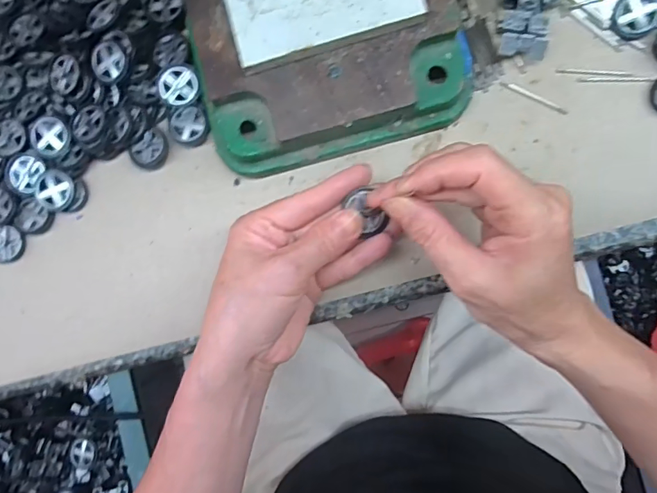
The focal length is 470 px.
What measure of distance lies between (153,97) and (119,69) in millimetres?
26

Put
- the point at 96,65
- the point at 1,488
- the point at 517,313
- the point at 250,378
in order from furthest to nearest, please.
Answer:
the point at 1,488, the point at 96,65, the point at 250,378, the point at 517,313

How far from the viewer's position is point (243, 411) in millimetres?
270

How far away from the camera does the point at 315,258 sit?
256 mm

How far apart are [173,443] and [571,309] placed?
0.744 ft

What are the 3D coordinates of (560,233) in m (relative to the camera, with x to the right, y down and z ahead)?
(0.100, -0.006, 0.213)

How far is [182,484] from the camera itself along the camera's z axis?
0.265 metres

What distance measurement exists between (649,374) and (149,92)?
33.5 cm

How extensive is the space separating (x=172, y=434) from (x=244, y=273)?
0.106m

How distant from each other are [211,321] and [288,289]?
47 millimetres

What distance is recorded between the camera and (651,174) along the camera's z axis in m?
0.311

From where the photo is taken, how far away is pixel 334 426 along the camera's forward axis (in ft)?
1.519

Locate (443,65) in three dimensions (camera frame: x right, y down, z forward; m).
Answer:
(0.068, -0.108, 0.288)

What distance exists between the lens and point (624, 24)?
0.999ft

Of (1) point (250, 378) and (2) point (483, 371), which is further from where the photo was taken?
(2) point (483, 371)

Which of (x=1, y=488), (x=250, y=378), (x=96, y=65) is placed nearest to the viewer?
(x=250, y=378)

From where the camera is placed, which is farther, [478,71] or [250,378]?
[478,71]

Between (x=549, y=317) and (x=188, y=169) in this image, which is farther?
(x=188, y=169)

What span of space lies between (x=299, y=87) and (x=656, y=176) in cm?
22.9

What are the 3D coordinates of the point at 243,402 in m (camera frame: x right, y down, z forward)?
(-0.049, 0.089, 0.267)

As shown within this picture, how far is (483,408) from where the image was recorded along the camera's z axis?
480 millimetres

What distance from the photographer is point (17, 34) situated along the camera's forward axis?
0.302 metres

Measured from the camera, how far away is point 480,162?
209 mm
